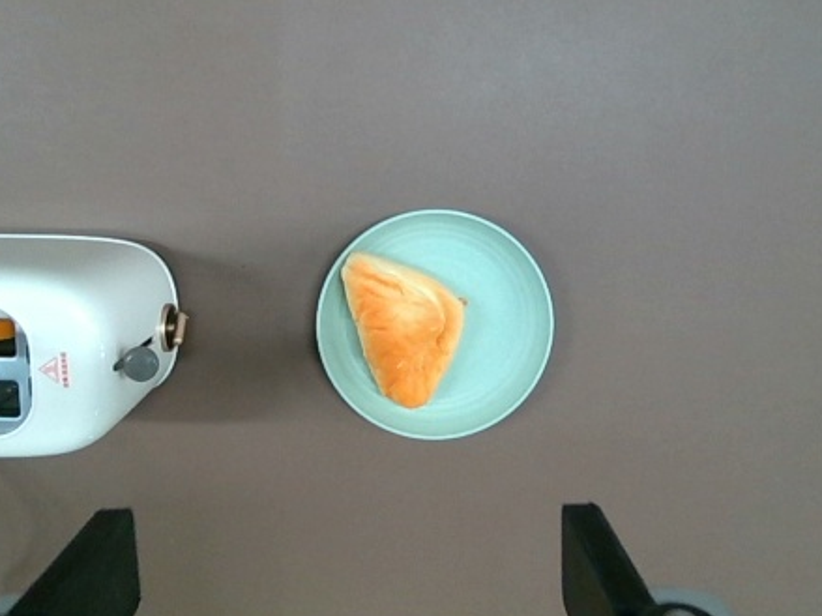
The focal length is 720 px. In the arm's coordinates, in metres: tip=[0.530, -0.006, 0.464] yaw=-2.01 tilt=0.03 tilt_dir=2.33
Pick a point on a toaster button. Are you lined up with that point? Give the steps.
Toaster button: at (139, 362)
Going straight down, the gripper lands at: (397, 233)
Offset right in the picture ≈ -0.176 m
Offset up in the picture ≈ -0.068 m
Picture right, in the arm's axes = (cos(yaw), sin(yaw)) = (cos(-2.01), sin(-2.01)) = (-0.425, -0.905)
Picture up, in the arm's axes = (-sin(yaw), cos(yaw)) = (0.905, -0.425)
Move = offset right × picture right + offset up × picture up = -0.176 × (-0.425, -0.905) + (-0.068) × (0.905, -0.425) = (0.013, 0.188) m
Goal = tip + move = (0.530, -0.006) + (0.013, 0.188) = (0.543, 0.182) m
Distance to move = √(0.013² + 0.188²) = 0.188 m
Lined up (within 0.02 m)? 0.188 ≥ 0.02, so no
